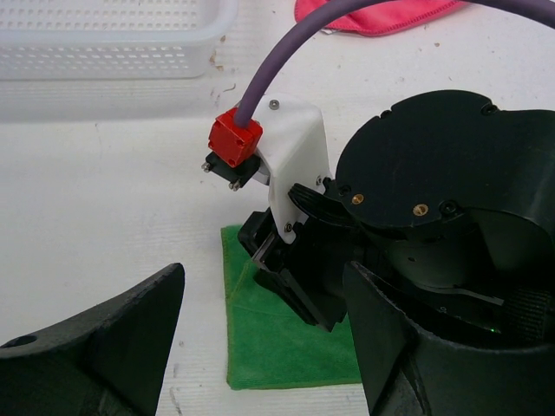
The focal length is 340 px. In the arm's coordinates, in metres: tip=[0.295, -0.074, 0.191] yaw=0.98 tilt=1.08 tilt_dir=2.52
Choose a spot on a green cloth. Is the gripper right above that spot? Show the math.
Green cloth: pixel (276, 351)
Going straight down, the gripper lands at: (262, 272)
Offset right in the image: about 0.017 m
Offset up in the image: about -0.062 m
Image right, in the arm's axes = (cos(yaw), sin(yaw)) = (cos(0.98), sin(0.98)) = (0.557, 0.830)
Image up, in the arm's axes = (-sin(yaw), cos(yaw)) = (-0.830, 0.557)
Move = offset right * image right + offset up * image up = 0.017 * (0.557, 0.830) + (-0.062) * (-0.830, 0.557) = (0.061, -0.020) m
New position = tip + move = (0.295, -0.074) + (0.061, -0.020) = (0.356, -0.094) m
Length of the move = sqrt(0.061^2 + (-0.020)^2) = 0.064 m
Lined up (within 0.02 m)? 0.064 >= 0.02, so no
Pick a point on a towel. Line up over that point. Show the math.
Towel: pixel (382, 19)
Going straight down, the gripper lands at: (262, 272)
Offset right in the image: about 0.140 m
Offset up in the image: about 0.302 m
Image right, in the arm's axes = (cos(yaw), sin(yaw)) = (cos(0.98), sin(0.98)) = (0.557, 0.830)
Image up, in the arm's axes = (-sin(yaw), cos(yaw)) = (-0.830, 0.557)
Move = offset right * image right + offset up * image up = 0.140 * (0.557, 0.830) + 0.302 * (-0.830, 0.557) = (-0.173, 0.284) m
New position = tip + move = (0.295, -0.074) + (-0.173, 0.284) = (0.122, 0.210) m
Length of the move = sqrt((-0.173)^2 + 0.284^2) = 0.333 m
Lined up before the move (within 0.02 m)? 0.333 >= 0.02, so no
